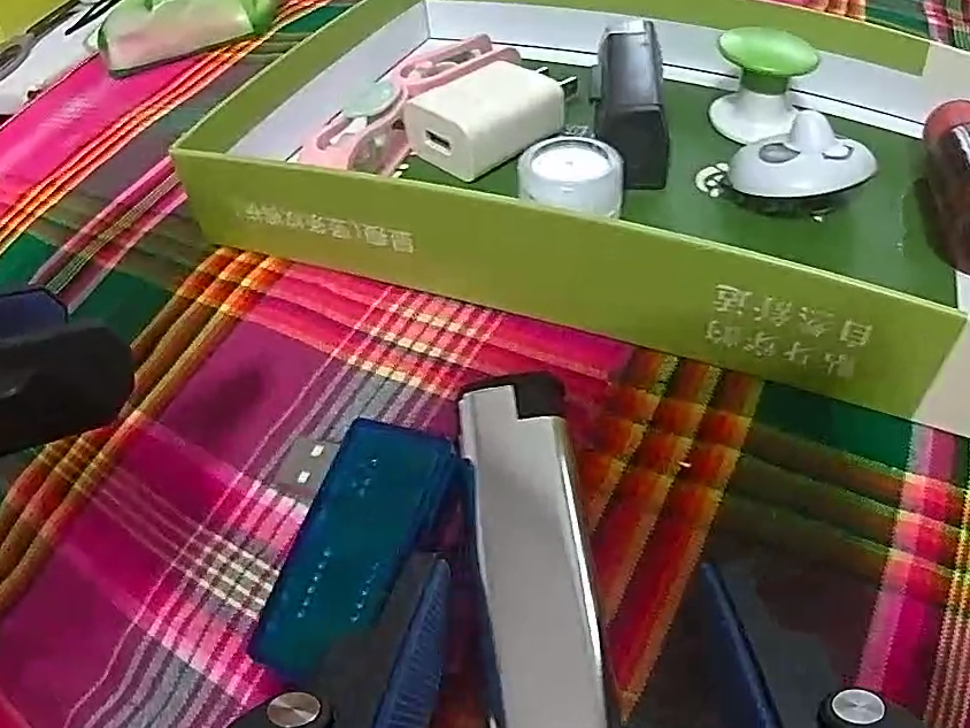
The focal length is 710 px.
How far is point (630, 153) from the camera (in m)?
0.187
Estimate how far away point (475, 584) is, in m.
0.120
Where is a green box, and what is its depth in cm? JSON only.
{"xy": [571, 268], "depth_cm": 14.9}
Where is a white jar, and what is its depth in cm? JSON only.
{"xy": [571, 175], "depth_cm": 17.2}
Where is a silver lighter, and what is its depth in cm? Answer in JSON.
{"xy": [538, 573], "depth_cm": 12.0}
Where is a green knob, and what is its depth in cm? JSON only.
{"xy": [764, 75], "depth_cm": 19.3}
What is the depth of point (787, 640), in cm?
9.1
